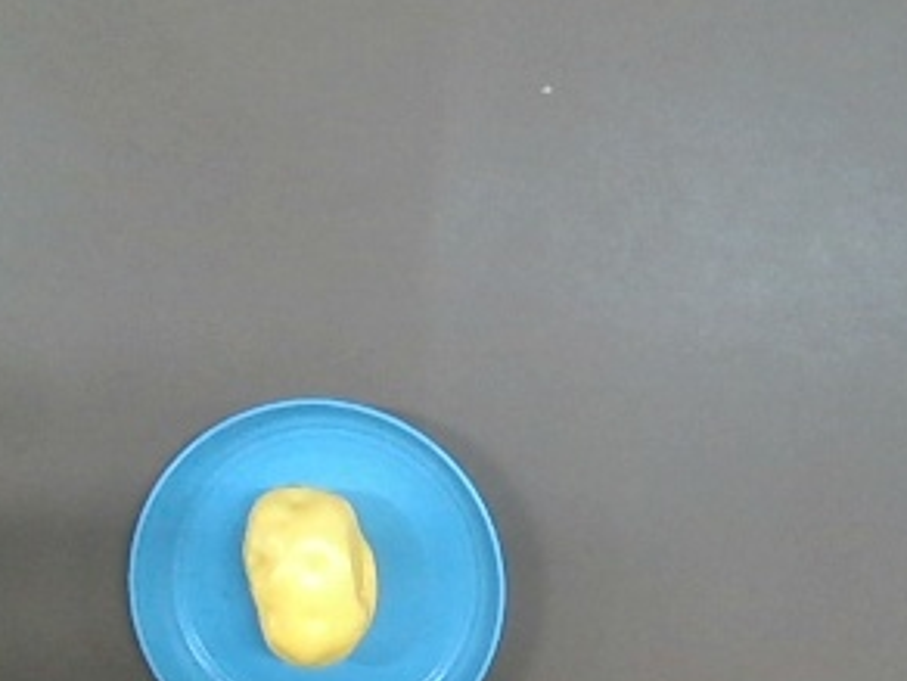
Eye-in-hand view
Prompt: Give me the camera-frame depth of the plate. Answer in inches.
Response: 25.5

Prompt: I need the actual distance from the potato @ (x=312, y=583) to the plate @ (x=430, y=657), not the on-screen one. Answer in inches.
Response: 3.5

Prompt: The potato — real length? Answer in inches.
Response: 3.7

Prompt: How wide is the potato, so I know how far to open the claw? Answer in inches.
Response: 2.5

